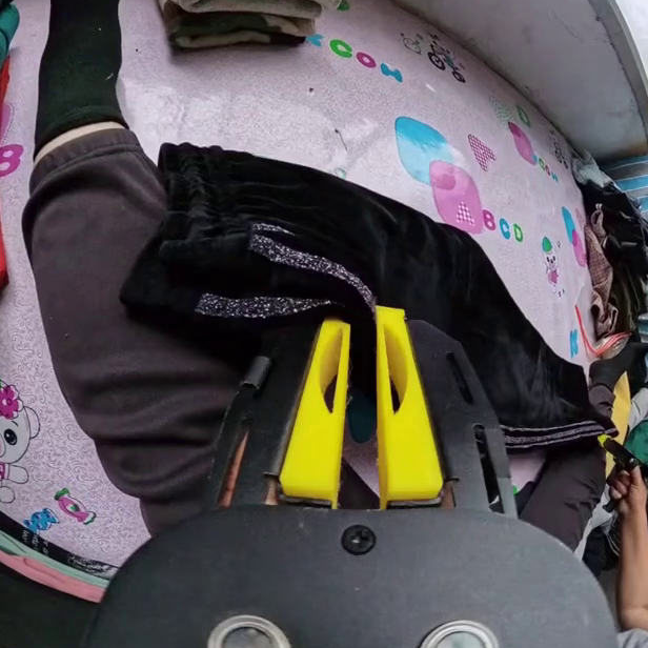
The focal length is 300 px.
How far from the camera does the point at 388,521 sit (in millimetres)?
51

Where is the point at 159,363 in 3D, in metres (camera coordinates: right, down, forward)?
(-0.108, 0.026, 0.178)

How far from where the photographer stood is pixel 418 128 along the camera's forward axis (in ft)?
1.58

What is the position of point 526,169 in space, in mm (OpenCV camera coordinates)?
(614, -474, 698)

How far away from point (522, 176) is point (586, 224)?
2.206ft

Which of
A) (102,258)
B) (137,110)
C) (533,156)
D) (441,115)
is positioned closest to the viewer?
(102,258)

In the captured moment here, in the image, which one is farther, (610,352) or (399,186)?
(610,352)

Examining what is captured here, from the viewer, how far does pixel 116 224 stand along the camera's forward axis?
0.18 m

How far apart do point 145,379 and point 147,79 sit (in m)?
0.40

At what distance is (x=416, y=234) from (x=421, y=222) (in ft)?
0.07

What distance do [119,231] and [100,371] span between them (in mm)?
98

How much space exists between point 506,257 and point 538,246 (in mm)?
209

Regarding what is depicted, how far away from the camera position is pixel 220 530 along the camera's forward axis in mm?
50

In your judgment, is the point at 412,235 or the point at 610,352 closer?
the point at 412,235

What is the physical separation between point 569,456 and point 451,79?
1.05 m

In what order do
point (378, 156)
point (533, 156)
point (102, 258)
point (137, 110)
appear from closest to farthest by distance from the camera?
point (102, 258)
point (137, 110)
point (378, 156)
point (533, 156)

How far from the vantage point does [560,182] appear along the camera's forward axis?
33.68 inches

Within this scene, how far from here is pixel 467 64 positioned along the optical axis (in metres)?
0.63

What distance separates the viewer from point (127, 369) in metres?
0.17

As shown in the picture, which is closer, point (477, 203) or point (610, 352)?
point (477, 203)

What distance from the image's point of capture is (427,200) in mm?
471

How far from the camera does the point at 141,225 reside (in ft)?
0.63

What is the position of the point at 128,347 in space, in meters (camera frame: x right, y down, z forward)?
(-0.129, 0.016, 0.174)
